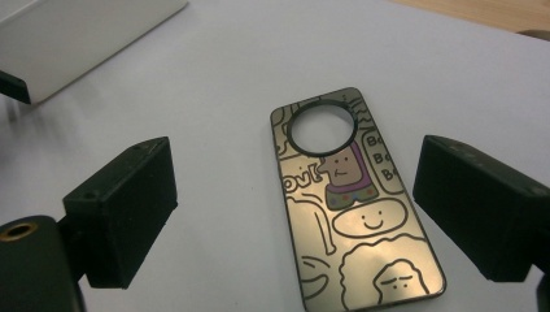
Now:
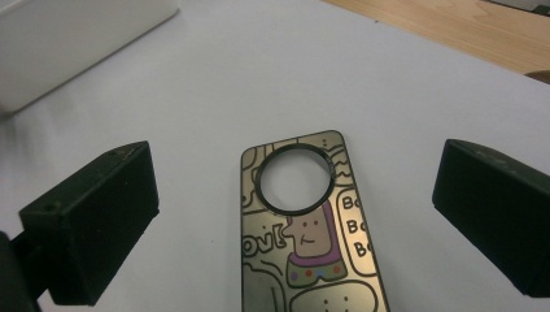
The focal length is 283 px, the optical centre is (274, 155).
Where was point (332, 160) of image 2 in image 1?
[353, 110]
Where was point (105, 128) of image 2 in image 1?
[133, 108]
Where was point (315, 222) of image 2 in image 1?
[346, 159]
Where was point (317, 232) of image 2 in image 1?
[348, 165]
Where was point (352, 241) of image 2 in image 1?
[379, 169]
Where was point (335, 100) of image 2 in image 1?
[348, 65]
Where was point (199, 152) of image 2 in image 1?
[228, 119]
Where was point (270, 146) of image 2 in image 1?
[295, 105]
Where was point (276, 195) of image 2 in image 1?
[307, 142]
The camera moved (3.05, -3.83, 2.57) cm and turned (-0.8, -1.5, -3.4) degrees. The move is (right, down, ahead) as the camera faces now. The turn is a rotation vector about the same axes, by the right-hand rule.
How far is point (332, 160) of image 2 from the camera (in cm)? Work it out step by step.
Match in image 1: (353, 110)
Lens distortion: small
With the camera's turn undone = (353, 110) rotated by (0.8, 1.5, 3.4) degrees = (364, 111)
Parallax in y = 111 − 160 = -49 px
Pixels from centre = 111 − 155 = -44 px
Depth = (focal length × move down − pixels from centre × move ahead) / parallax = (283 × (-3.83) − (-44) × 2.57) / (-49) = (-1083.89 − (-113.08)) / (-49) = -970.81 / (-49) = 19.8 cm
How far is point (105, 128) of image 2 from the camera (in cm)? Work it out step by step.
Match in image 1: (133, 108)
Lens distortion: small
With the camera's turn undone = (133, 108) rotated by (0.8, 1.5, 3.4) degrees = (145, 97)
Parallax in x = 145 − 105 = 40 px
Pixels from centre = 145 − 274 = -129 px
Depth = (focal length × move right − pixels from centre × move ahead) / parallax = (283 × 3.05 − (-129) × 2.57) / 40 = (863.15 − (-331.53)) / 40 = 1194.68 / 40 = 29.9 cm
